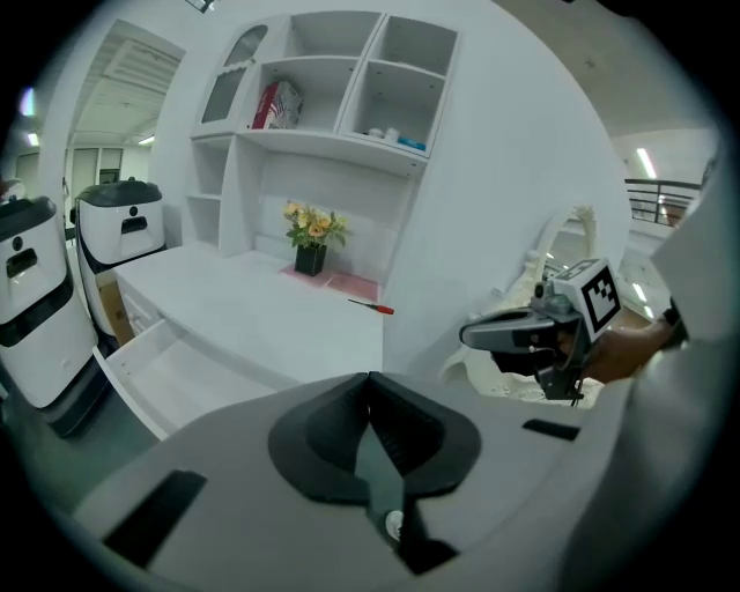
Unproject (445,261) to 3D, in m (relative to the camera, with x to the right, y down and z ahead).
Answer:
(0.369, -0.148, 0.794)

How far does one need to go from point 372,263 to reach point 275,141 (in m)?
0.671

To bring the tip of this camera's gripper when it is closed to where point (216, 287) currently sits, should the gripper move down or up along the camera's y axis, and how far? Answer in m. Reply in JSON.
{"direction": "up", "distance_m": 0.070}

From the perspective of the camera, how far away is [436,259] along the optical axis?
0.793 m

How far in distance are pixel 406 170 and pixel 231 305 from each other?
0.732m

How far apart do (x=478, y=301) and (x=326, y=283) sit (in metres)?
0.784

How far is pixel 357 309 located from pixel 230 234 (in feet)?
2.106

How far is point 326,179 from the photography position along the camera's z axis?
689mm

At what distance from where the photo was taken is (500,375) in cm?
55.3

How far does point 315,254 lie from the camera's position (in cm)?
65.0

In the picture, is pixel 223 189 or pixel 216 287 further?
pixel 223 189

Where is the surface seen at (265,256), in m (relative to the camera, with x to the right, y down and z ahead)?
(-0.509, -0.180, 0.775)

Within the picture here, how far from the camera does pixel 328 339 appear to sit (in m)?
0.419

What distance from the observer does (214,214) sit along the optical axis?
0.708 m

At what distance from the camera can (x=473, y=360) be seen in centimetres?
75.9

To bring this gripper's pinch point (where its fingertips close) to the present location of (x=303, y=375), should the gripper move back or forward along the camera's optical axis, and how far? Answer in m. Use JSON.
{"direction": "forward", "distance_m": 0.196}

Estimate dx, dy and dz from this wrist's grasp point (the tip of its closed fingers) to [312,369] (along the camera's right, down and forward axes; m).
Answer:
(-0.121, 0.102, 0.216)

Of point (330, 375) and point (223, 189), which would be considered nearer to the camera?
point (330, 375)

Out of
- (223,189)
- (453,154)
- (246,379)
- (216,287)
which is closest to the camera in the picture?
(246,379)

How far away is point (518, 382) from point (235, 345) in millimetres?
875

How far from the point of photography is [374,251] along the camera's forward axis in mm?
801

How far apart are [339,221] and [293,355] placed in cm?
39.9

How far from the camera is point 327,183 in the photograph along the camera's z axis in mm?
695

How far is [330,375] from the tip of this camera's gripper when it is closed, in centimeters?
25.8

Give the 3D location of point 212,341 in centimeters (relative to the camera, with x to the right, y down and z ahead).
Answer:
(-32.9, 10.3, 28.6)

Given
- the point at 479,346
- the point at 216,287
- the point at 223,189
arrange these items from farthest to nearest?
the point at 223,189 > the point at 216,287 > the point at 479,346

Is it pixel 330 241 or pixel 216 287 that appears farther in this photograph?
pixel 330 241
